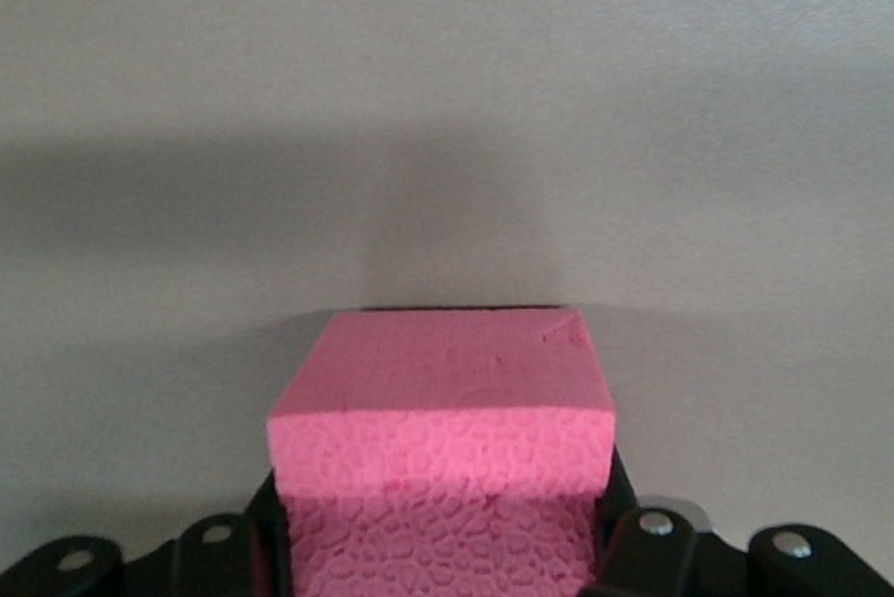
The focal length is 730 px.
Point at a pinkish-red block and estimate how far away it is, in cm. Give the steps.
Location: (441, 437)
Opposite edges: (277, 474), (606, 474)
Apparent size = 606 − 277 = 329 px
Real size ≈ 5.5 cm
Distance from the camera = focal length × real size ÷ apparent size = 730 × 5.5 ÷ 329 = 12.2 cm
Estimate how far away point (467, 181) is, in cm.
17.8
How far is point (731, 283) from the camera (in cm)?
18.3
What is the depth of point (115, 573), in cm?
10.8
